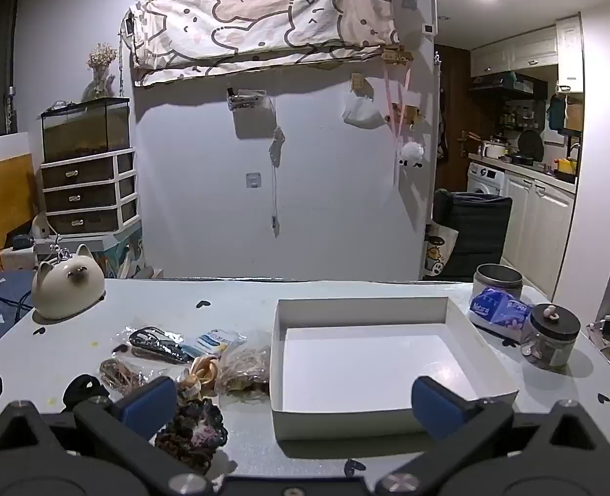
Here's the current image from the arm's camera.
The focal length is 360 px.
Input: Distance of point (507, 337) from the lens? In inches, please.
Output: 23.3 inches
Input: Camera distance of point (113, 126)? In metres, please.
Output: 1.140 metres
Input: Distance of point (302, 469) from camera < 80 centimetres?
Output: Yes
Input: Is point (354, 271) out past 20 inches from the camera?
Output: Yes
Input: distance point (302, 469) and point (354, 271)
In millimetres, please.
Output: 1144 millimetres
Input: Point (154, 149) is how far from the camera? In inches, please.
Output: 51.7 inches
